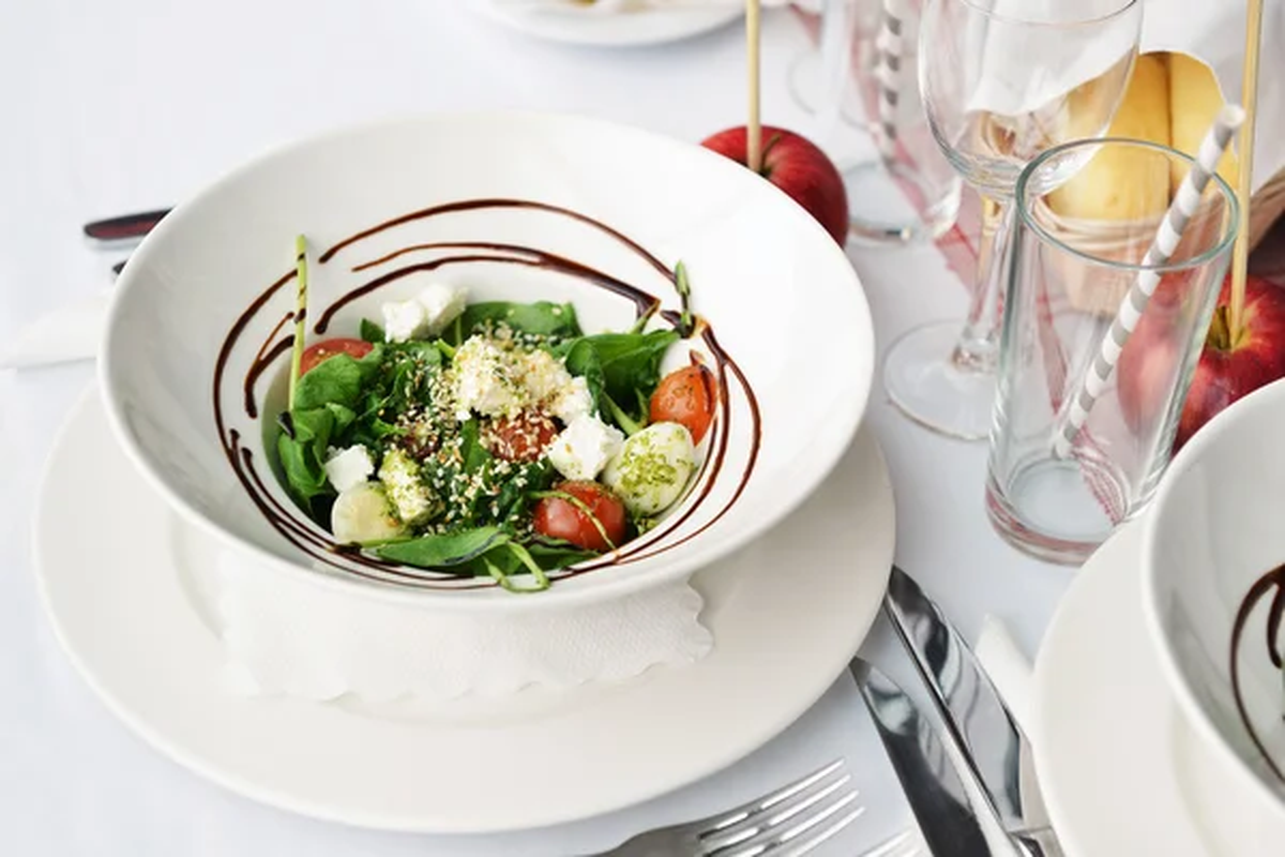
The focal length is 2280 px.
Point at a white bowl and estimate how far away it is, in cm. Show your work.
Pixel: (480, 159)
Edges: (108, 333), (866, 313)
Apparent size = sqrt((866 - 108)^2 + (333 - 313)^2) = 758 px
Physical size: about 26.7 cm
Distance = focal length * physical size / apparent size = 2280 * 26.7 / 758 = 80.3 cm
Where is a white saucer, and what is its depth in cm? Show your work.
Pixel: (452, 744)
Edges: (67, 648), (838, 673)
Apparent size = sqrt((838 - 67)^2 + (673 - 648)^2) = 771 px
Physical size: about 24.7 cm
Distance = focal length * physical size / apparent size = 2280 * 24.7 / 771 = 73.0 cm
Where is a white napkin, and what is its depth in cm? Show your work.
Pixel: (435, 641)
Edges: (221, 633), (709, 645)
Apparent size = sqrt((709 - 221)^2 + (645 - 633)^2) = 488 px
Physical size: about 15.7 cm
Distance = focal length * physical size / apparent size = 2280 * 15.7 / 488 = 73.4 cm
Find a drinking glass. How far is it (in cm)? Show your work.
Pixel: (1076, 333)
Edges: (1050, 560), (1140, 144)
Apparent size = sqrt((1140 - 1050)^2 + (560 - 144)^2) = 426 px
Physical size: about 14.6 cm
Distance = focal length * physical size / apparent size = 2280 * 14.6 / 426 = 78.1 cm
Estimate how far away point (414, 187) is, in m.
0.846
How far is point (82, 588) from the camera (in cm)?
75.7
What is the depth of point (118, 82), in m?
1.043
